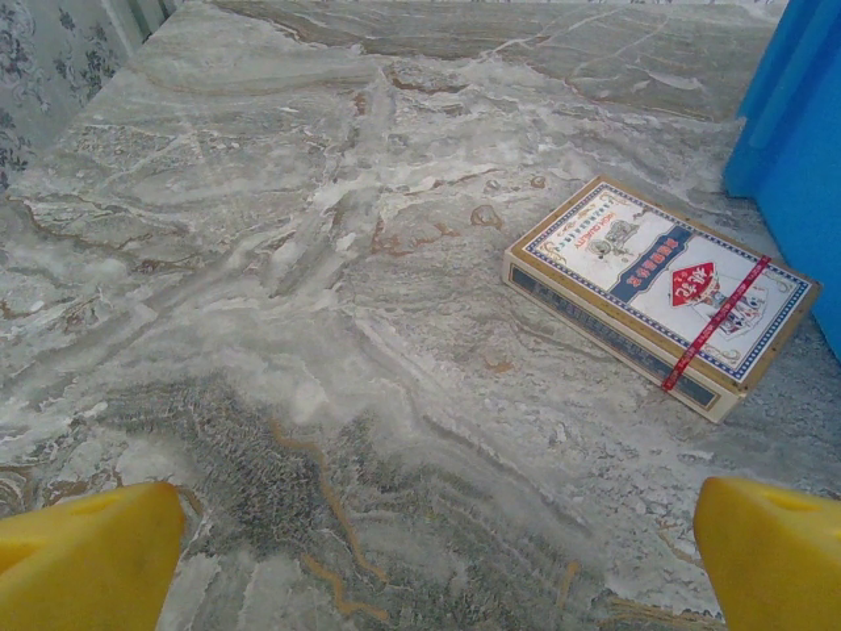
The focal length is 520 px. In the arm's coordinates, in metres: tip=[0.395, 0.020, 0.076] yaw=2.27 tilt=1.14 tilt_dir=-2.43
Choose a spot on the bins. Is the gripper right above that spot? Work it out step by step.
Bins: at (802, 118)
Going straight down, the gripper lands at: (439, 586)
Gap right in the picture ≈ 0.132 m
Gap up in the picture ≈ 0.141 m
Picture right, in the arm's axes = (cos(yaw), sin(yaw)) = (cos(2.27), sin(2.27)) = (-0.644, 0.765)
Picture up, in the arm's axes = (-sin(yaw), cos(yaw)) = (-0.765, -0.644)
Move = gap right × picture right + gap up × picture up = 0.132 × (-0.644, 0.765) + 0.141 × (-0.765, -0.644) = (-0.193, 0.010) m
Goal = tip + move = (0.395, 0.020) + (-0.193, 0.010) = (0.202, 0.030) m
Distance to move = √((-0.193)² + 0.010²) = 0.193 m
Lined up (within 0.02 m)? 0.193 ≥ 0.02, so no
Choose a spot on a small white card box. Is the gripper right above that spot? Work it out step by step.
Small white card box: at (664, 292)
Going straight down, the gripper lands at: (439, 586)
Gap right in the picture ≈ 0.076 m
Gap up in the picture ≈ 0.084 m
Picture right, in the arm's axes = (cos(yaw), sin(yaw)) = (cos(2.27), sin(2.27)) = (-0.644, 0.765)
Picture up, in the arm's axes = (-sin(yaw), cos(yaw)) = (-0.765, -0.644)
Move = gap right × picture right + gap up × picture up = 0.076 × (-0.644, 0.765) + 0.084 × (-0.765, -0.644) = (-0.113, 0.004) m
Goal = tip + move = (0.395, 0.020) + (-0.113, 0.004) = (0.282, 0.024) m
Distance to move = √((-0.113)² + 0.004²) = 0.113 m
Lined up (within 0.02 m)? 0.113 ≥ 0.02, so no
